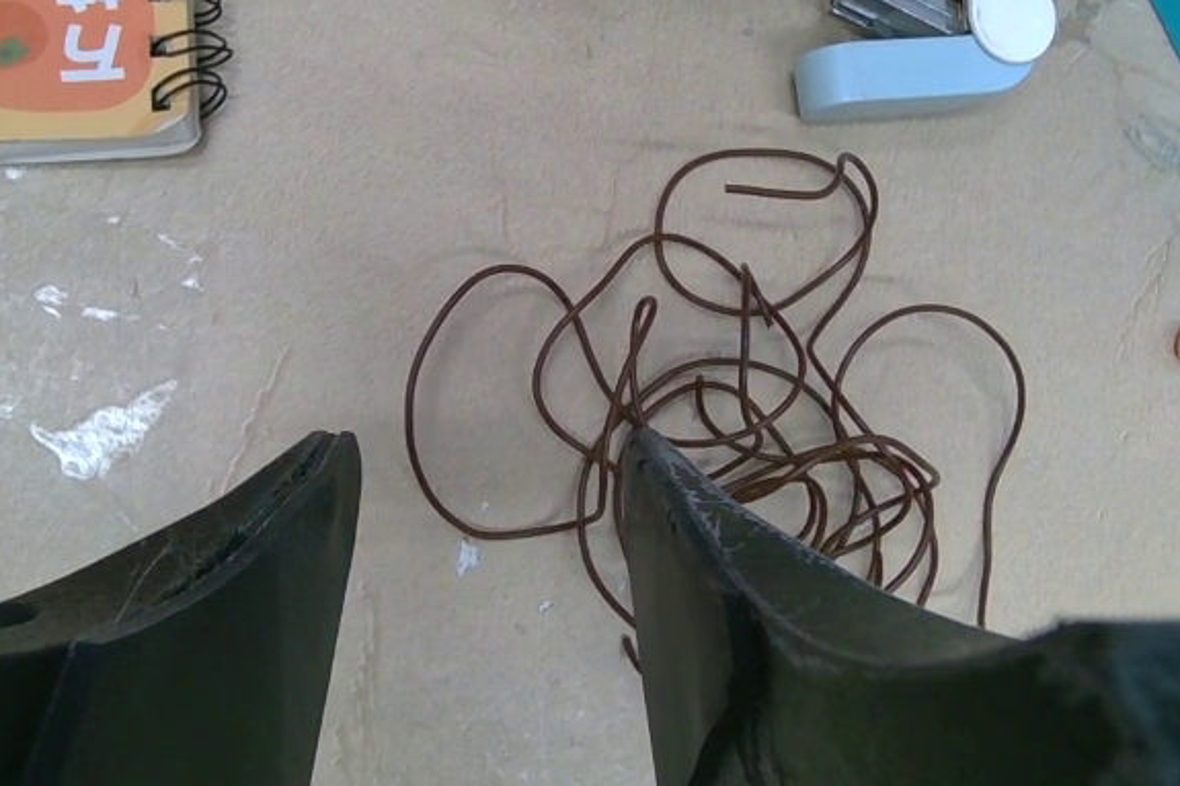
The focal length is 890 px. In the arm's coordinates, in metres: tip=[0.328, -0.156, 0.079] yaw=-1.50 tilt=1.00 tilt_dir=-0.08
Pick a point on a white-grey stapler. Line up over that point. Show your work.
White-grey stapler: at (953, 7)
Going straight down, the gripper lands at: (438, 445)
Offset right in the picture: about 0.130 m
Offset up in the picture: about 0.114 m
Picture right, in the arm's axes = (cos(yaw), sin(yaw)) = (cos(-1.50), sin(-1.50)) = (0.071, -0.997)
Picture up, in the arm's axes = (-sin(yaw), cos(yaw)) = (0.997, 0.071)
Move = offset right * picture right + offset up * picture up = 0.130 * (0.071, -0.997) + 0.114 * (0.997, 0.071) = (0.123, -0.122) m
Goal = tip + move = (0.328, -0.156) + (0.123, -0.122) = (0.451, -0.278) m
Distance to move = sqrt(0.123^2 + (-0.122)^2) = 0.173 m
Lined up before moving (within 0.02 m)? 0.173 >= 0.02, so no
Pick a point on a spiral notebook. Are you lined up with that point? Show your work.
Spiral notebook: at (5, 7)
Going straight down, the gripper lands at: (438, 445)
Offset right in the picture: about -0.097 m
Offset up in the picture: about 0.093 m
Picture right, in the arm's axes = (cos(yaw), sin(yaw)) = (cos(-1.50), sin(-1.50)) = (0.071, -0.997)
Picture up, in the arm's axes = (-sin(yaw), cos(yaw)) = (0.997, 0.071)
Move = offset right * picture right + offset up * picture up = -0.097 * (0.071, -0.997) + 0.093 * (0.997, 0.071) = (0.086, 0.103) m
Goal = tip + move = (0.328, -0.156) + (0.086, 0.103) = (0.414, -0.053) m
Distance to move = sqrt(0.086^2 + 0.103^2) = 0.134 m
Lined up (within 0.02 m)? 0.134 >= 0.02, so no
